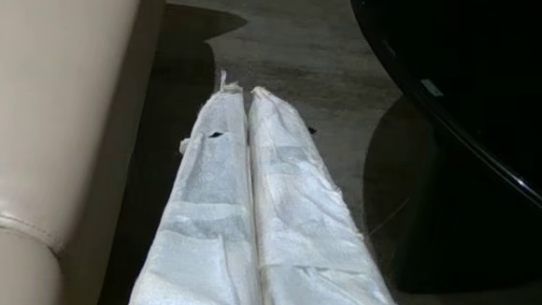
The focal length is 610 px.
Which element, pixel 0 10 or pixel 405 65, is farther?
pixel 405 65

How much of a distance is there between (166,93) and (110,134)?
26.87 inches

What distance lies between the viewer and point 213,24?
4.568 ft

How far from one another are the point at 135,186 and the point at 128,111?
0.38m

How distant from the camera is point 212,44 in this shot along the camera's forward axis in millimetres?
1335

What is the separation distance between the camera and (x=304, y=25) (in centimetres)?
143.9

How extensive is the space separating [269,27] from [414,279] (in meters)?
0.73

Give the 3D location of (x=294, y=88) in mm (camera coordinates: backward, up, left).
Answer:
(-1255, 130, -43)

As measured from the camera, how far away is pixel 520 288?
98.5cm

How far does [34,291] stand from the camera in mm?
357

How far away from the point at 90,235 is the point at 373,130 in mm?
822

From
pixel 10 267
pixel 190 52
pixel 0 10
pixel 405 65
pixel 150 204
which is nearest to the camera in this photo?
pixel 10 267

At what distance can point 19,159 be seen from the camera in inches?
16.36

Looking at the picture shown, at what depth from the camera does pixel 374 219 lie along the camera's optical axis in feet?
3.38

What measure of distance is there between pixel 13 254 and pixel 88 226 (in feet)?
0.28

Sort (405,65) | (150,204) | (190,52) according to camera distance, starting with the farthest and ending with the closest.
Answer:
(190,52) → (150,204) → (405,65)

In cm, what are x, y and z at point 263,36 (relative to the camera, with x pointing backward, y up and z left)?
(-138.2, 26.1, 2.4)

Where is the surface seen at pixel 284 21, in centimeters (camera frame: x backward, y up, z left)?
(-144.1, 30.7, -2.6)

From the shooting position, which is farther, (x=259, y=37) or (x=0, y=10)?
(x=259, y=37)

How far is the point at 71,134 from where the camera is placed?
17.67 inches

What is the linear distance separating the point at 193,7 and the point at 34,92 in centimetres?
101.4

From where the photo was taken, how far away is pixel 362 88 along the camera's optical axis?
4.248 feet

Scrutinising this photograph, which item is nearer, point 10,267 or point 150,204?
point 10,267
